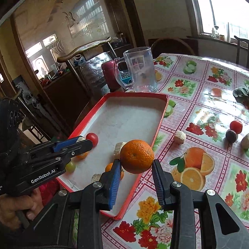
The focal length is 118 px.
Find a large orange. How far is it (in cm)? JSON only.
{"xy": [136, 156], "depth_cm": 11.0}
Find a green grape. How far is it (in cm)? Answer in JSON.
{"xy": [70, 166], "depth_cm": 22.3}
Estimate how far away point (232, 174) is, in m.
0.15
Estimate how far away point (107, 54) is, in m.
0.72
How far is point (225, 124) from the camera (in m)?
0.22
